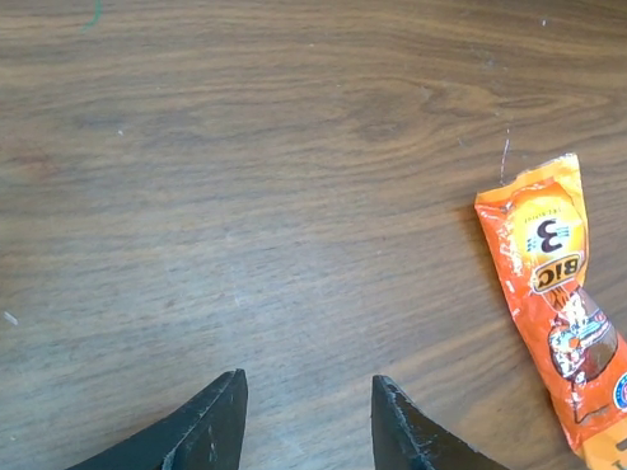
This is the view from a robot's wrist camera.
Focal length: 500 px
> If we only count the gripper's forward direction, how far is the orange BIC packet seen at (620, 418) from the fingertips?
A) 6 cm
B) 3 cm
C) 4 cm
A
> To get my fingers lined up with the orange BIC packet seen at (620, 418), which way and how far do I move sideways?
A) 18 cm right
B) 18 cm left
A
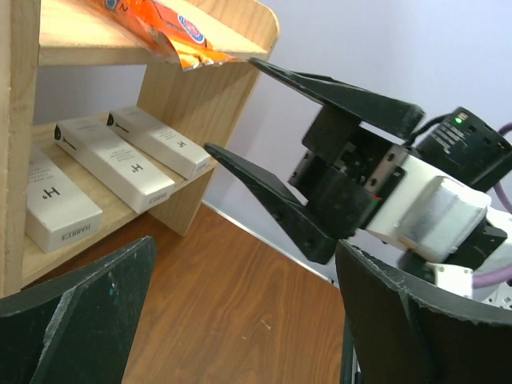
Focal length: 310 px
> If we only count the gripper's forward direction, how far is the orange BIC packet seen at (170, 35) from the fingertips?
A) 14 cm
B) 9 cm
A
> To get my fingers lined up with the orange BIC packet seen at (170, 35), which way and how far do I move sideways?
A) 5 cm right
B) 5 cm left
B
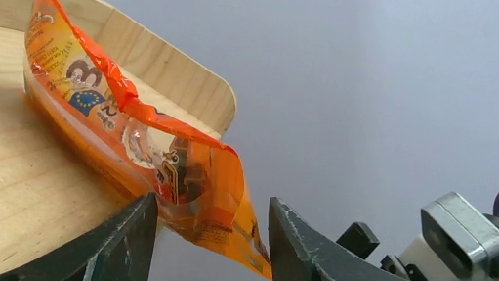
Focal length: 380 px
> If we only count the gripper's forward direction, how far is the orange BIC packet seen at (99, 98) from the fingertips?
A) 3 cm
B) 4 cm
B
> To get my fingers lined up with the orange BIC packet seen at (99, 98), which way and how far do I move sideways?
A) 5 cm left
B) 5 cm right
A
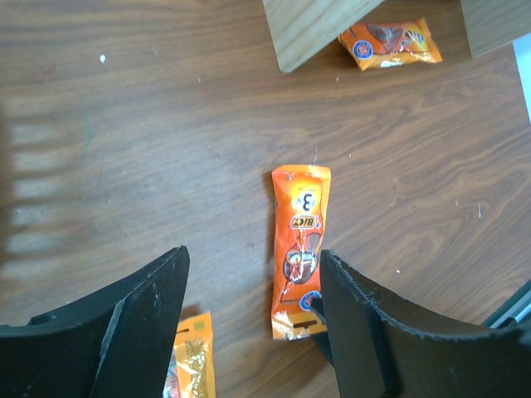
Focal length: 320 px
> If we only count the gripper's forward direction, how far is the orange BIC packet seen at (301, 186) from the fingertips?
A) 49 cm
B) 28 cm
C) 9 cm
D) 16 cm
D
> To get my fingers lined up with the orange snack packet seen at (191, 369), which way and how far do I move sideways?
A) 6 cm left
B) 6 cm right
A
